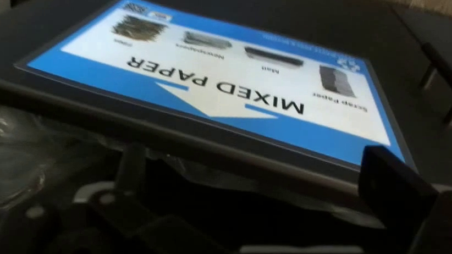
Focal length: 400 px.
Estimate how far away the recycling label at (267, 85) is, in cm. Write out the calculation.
True span ≈ 28.1 cm
Edges: (75, 31), (388, 119)
Span in pixels = √((388 − 75)² + (119 − 31)²) = 325 px
Depth = focal length × true span ÷ span in pixels = 400 × 28.1 ÷ 325 = 34.6 cm
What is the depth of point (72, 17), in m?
0.395
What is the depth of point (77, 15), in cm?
40.4
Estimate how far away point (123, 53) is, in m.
0.349
